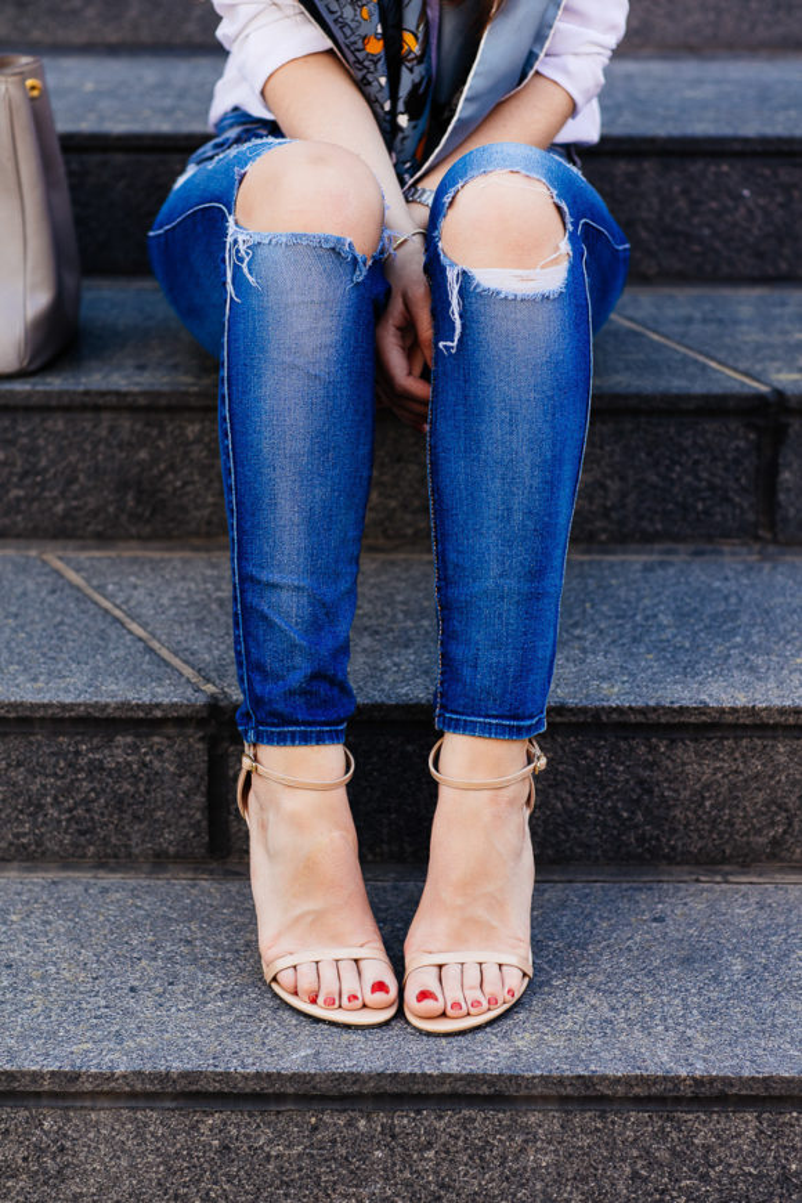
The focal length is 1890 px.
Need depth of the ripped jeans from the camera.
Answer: Approximately 1.28 meters
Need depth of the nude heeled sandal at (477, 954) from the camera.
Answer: Approximately 1.28 meters
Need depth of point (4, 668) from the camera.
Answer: Approximately 1.46 meters
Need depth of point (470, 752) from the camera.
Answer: Approximately 1.29 meters
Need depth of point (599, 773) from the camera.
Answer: Approximately 1.45 meters
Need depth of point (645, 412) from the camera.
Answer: Approximately 1.67 meters
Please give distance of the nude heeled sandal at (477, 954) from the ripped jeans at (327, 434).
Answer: Approximately 0.37 meters
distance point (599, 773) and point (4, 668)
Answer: Approximately 0.47 meters
